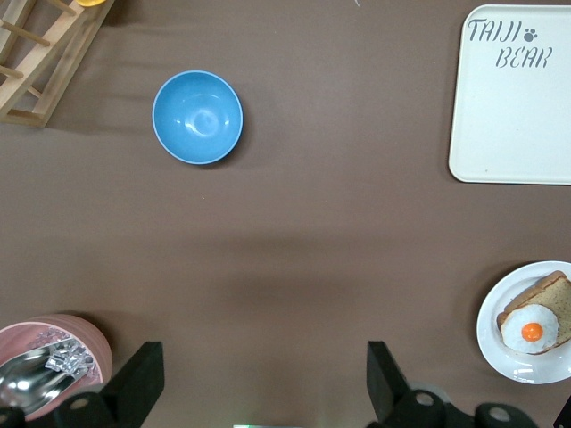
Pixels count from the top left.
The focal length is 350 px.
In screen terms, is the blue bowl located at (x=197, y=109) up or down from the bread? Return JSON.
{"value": "up"}
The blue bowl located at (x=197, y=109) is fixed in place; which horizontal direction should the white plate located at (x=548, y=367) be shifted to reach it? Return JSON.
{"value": "left"}
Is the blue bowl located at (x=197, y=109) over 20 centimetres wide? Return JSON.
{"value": false}
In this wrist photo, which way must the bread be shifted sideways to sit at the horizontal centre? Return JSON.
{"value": "left"}
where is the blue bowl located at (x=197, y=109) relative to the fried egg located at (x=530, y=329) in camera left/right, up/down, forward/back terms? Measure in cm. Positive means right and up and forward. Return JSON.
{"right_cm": -54.7, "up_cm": 35.8, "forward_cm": -2.9}
